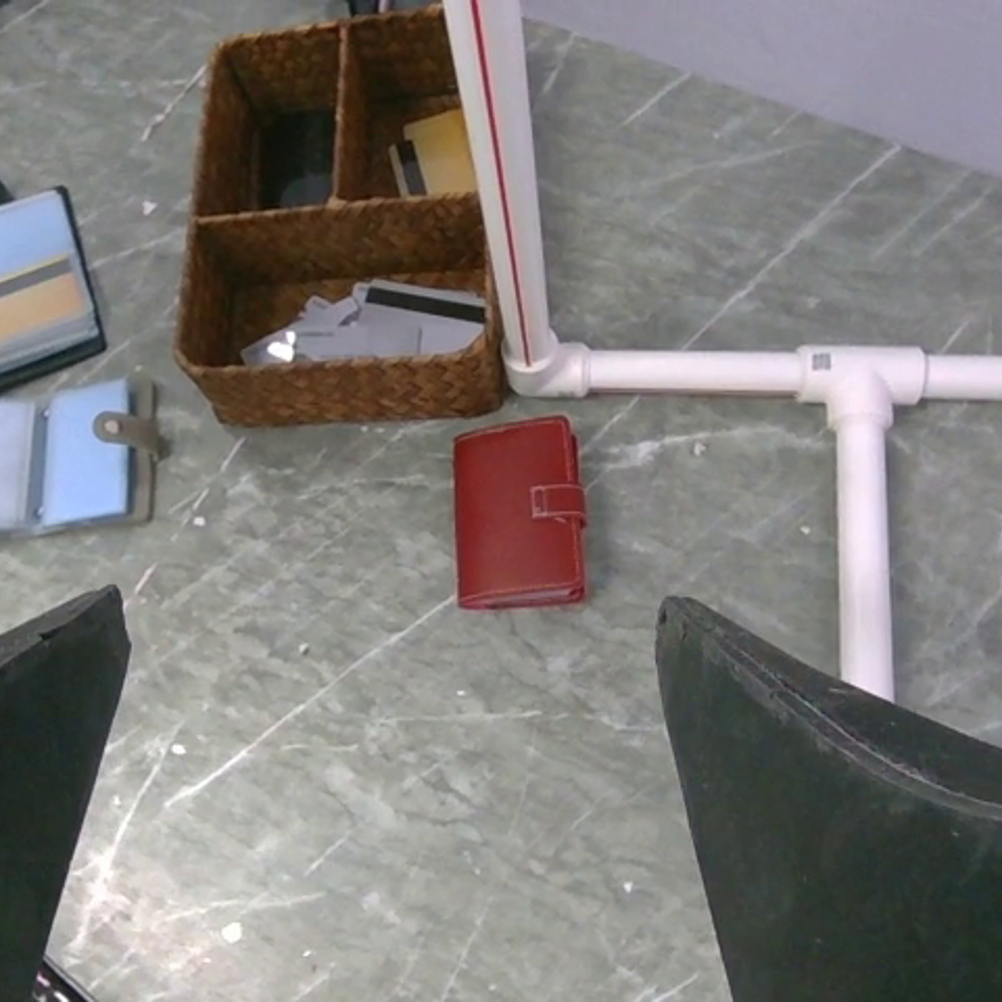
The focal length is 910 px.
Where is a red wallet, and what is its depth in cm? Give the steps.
Location: (518, 489)
Edges: (517, 421), (523, 607)
Apparent size = sqrt((523 - 517)^2 + (607 - 421)^2) = 186 px
True size ≈ 11.0 cm
Depth = focal length * true size / apparent size = 910 * 11.0 / 186 = 53.8 cm
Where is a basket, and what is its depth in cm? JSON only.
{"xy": [364, 67], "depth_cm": 62.7}
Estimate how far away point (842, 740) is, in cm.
8.4
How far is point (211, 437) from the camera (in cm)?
60.6
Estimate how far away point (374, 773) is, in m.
0.516
